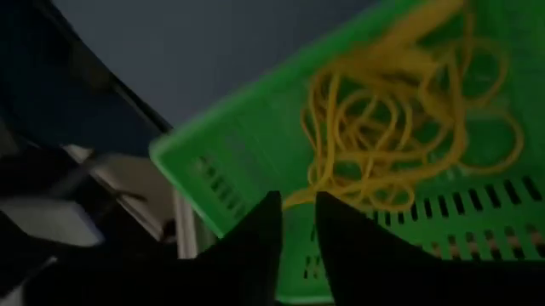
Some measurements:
**Question:** By how much, and which way, is the green basket at pixel 239,179 off to the side of the gripper?
[A] right by 31mm
[B] left by 31mm
**Answer:** [B]

**Question:** Going 30mm along the direction the fingers point: short of the green basket at pixel 239,179 still?
[A] Yes
[B] No
**Answer:** [A]

